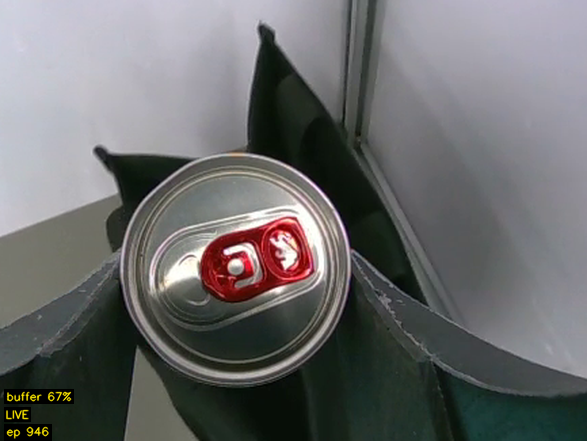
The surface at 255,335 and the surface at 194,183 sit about 3.7 cm from each other.
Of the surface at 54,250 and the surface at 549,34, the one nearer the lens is the surface at 549,34.
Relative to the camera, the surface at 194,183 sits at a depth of 12.2 cm.
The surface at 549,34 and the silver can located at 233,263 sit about 26.7 cm from each other.
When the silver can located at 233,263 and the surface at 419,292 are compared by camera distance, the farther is the surface at 419,292.
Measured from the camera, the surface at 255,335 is 11.8 cm away.
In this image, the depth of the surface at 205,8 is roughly 44.3 cm.
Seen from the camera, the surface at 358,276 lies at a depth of 12.3 cm.
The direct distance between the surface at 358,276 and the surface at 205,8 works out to 38.5 cm.
